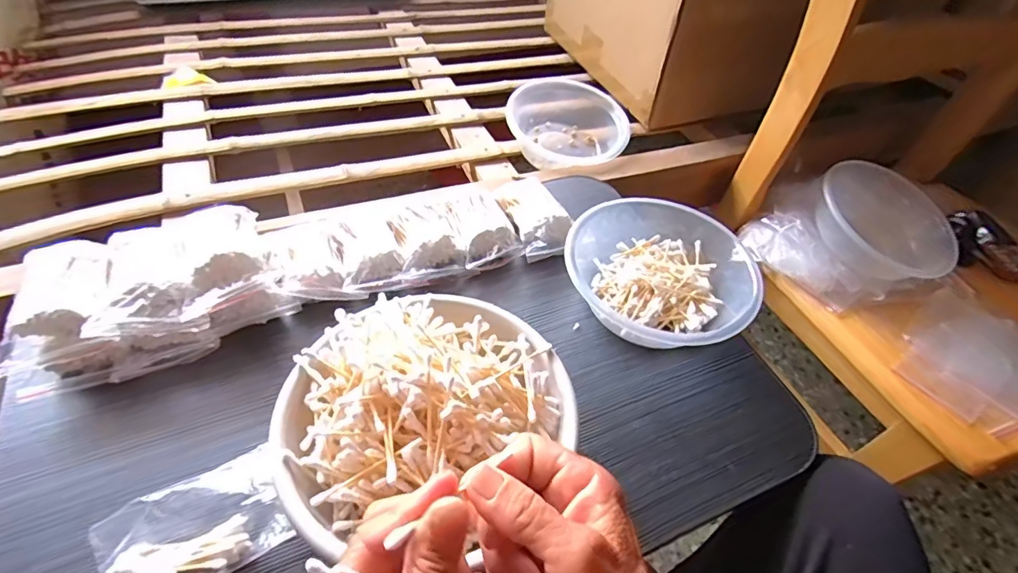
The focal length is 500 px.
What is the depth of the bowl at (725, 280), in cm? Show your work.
Edges: (567, 272), (761, 272)
Real size ≈ 18.3 cm
Size in pixels = 761 - 567 = 194 px
Distance = focal length × real size / size in pixels = 500 × 18.3 / 194 = 47.2 cm
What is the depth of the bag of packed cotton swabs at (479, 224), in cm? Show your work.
Edges: (460, 186), (492, 269)
Real size ≈ 9.2 cm
Size in pixels = √((492 - 460)² + (269 - 186)²) = 89 px
Distance = focal length × real size / size in pixels = 500 × 9.2 / 89 = 51.7 cm
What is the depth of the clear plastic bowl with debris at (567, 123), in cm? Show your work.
Edges: (506, 123), (629, 123)
Real size ≈ 17.5 cm
Size in pixels = 629 - 506 = 123 px
Distance = focal length × real size / size in pixels = 500 × 17.5 / 123 = 71.1 cm
